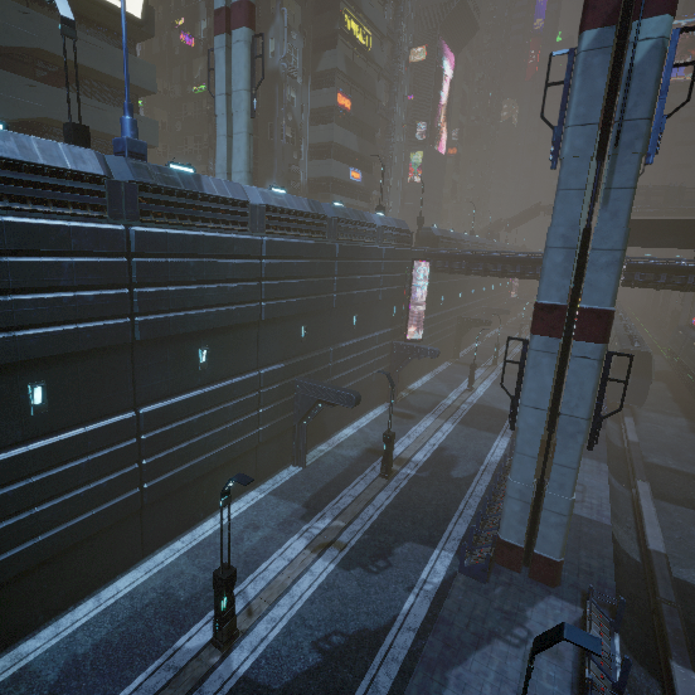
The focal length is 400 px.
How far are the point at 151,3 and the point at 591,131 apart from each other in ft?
146

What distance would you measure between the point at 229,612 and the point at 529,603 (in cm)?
1012

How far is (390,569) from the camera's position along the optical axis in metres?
15.4

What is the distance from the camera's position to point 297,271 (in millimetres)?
19439

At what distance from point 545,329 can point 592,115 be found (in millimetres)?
6483

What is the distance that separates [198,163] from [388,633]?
38.8 meters

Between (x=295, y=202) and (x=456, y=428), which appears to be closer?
(x=295, y=202)

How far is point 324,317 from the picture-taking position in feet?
74.1

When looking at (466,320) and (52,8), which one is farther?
(466,320)

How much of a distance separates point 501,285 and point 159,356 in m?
63.4

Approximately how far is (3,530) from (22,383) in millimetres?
3942

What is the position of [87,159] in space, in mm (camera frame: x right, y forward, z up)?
(-7596, 11260, 5500)

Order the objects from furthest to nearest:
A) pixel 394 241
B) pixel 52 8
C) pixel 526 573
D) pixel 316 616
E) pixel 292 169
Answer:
pixel 292 169 → pixel 394 241 → pixel 52 8 → pixel 526 573 → pixel 316 616

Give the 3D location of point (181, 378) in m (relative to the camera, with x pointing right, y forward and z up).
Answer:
(-6.23, 14.84, -1.13)

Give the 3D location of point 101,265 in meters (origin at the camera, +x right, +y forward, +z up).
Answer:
(-7.20, 11.37, 2.42)

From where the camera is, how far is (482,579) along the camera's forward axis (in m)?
15.1

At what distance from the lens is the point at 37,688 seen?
10.4 metres

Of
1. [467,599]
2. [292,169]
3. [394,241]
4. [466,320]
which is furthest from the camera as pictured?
[466,320]

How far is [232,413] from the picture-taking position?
56.5 feet

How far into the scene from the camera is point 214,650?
38.7 feet

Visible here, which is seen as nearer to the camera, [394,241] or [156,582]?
[156,582]

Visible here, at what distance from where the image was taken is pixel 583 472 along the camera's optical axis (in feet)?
77.4

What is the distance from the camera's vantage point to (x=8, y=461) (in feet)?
33.6
